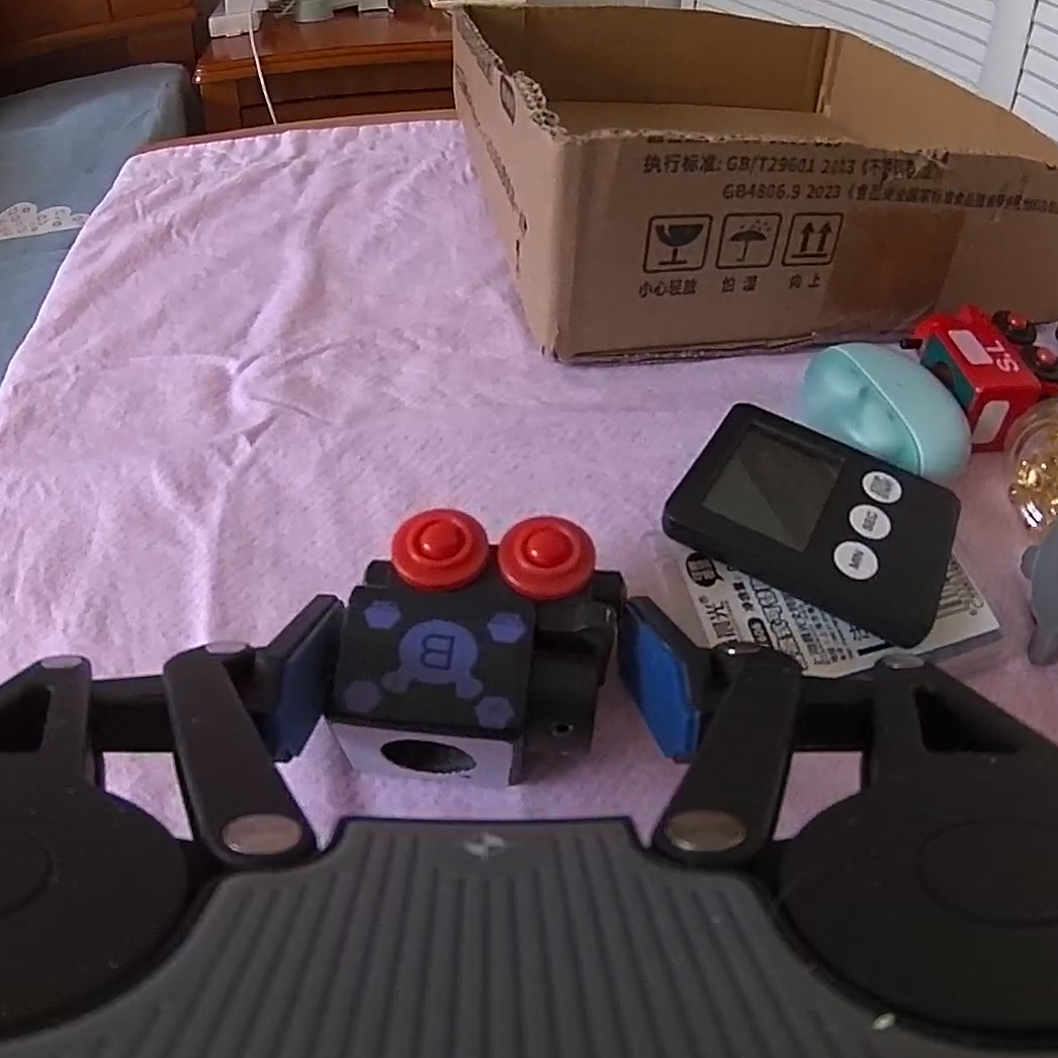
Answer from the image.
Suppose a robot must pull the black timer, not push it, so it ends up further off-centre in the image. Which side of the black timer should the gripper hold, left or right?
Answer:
right
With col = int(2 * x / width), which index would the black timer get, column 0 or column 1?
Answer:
column 1
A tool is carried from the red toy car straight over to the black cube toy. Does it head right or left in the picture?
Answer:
left
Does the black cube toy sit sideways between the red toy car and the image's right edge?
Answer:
no
